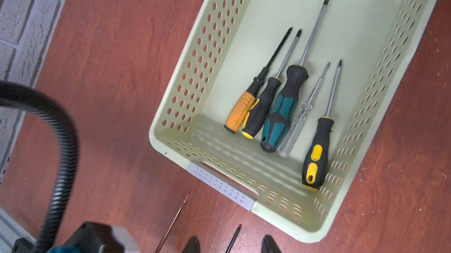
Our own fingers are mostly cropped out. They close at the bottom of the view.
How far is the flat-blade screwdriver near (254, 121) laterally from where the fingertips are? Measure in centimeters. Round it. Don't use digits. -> right: three centimetres
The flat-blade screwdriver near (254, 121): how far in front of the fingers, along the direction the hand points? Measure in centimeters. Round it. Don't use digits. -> eighteen centimetres
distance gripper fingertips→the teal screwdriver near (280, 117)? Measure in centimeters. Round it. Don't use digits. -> seventeen centimetres
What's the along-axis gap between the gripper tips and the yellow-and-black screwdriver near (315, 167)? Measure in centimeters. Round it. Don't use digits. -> twelve centimetres
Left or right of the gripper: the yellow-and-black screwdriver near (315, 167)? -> right
